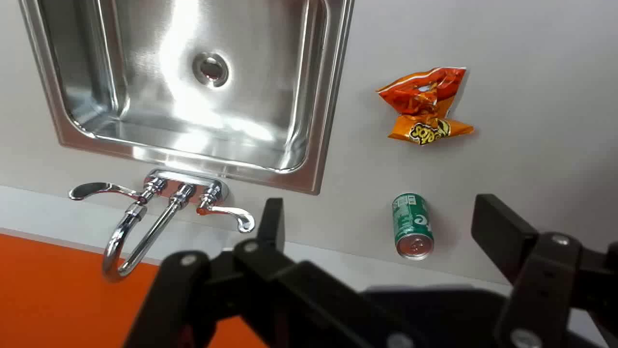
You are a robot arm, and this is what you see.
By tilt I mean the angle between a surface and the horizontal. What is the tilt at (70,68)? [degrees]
85
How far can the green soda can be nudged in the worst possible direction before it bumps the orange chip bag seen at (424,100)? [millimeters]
124
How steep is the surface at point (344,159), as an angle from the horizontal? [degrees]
0
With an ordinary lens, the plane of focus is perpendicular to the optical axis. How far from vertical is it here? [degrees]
57
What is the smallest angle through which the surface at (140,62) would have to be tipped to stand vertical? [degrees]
87
